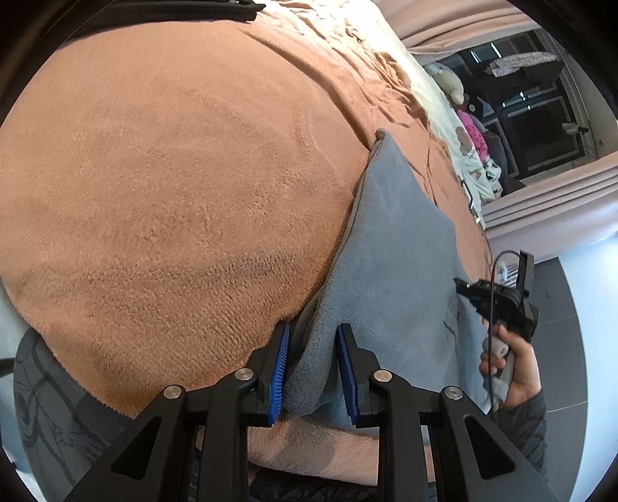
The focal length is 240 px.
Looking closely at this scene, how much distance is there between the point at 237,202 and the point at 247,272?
0.037 m

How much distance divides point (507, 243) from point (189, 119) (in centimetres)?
200.0

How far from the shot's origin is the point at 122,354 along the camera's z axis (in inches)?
2.47

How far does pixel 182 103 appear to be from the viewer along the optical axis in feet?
0.327

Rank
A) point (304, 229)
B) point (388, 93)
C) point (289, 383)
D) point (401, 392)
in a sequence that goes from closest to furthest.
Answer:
point (401, 392), point (289, 383), point (304, 229), point (388, 93)

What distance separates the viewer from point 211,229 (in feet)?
0.334

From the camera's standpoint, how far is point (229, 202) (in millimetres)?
112

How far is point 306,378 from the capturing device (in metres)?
0.097

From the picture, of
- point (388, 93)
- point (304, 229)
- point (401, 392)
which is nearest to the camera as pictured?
point (401, 392)

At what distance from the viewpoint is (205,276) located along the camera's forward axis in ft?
0.309

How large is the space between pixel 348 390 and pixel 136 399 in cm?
8.1

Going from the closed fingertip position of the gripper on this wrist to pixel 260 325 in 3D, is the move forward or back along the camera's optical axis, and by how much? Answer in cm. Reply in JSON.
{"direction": "back", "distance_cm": 2.4}

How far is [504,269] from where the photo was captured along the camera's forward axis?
4.233 feet

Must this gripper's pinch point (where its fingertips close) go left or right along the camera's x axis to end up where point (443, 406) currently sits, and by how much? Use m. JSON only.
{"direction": "right", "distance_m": 0.042}

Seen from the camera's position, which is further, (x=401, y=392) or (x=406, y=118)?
(x=406, y=118)

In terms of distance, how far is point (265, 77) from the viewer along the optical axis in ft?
0.523

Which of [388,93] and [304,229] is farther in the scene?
[388,93]

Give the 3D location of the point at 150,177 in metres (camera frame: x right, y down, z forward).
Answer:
(-0.073, -0.040, 0.084)

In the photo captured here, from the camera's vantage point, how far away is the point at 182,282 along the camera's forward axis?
87mm

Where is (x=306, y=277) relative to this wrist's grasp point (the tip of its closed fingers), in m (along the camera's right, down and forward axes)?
(-0.002, -0.028, 0.003)

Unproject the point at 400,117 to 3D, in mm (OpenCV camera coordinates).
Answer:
(227, -372, 477)

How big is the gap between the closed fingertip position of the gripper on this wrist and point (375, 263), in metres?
0.066

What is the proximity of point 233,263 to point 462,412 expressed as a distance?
0.356 ft

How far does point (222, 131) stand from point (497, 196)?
6.780ft

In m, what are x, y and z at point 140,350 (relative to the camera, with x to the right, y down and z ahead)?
(-0.064, 0.031, 0.068)

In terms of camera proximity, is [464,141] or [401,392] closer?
[401,392]

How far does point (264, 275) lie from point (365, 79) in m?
0.549
